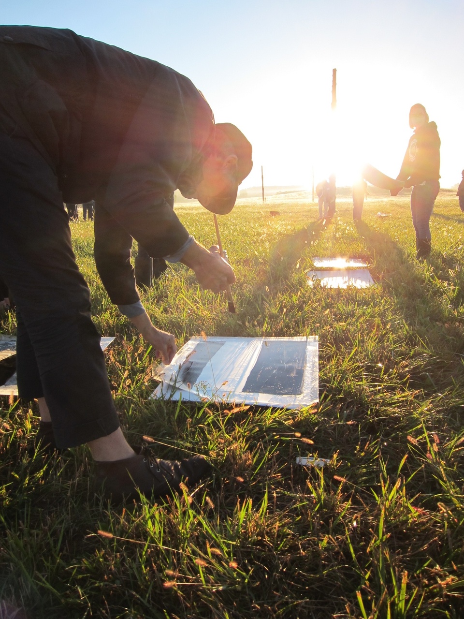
the person's boot seen at (148, 477) max extent - 10.1 inches
the person's boot seen at (148, 477) / the baseball cap seen at (242, 168) distance - 37.0 inches
proximity winner the baseball cap seen at (242, 168) vs the person's boot seen at (148, 477) - The person's boot
the person's boot seen at (148, 477) grip opening - 3.7 inches
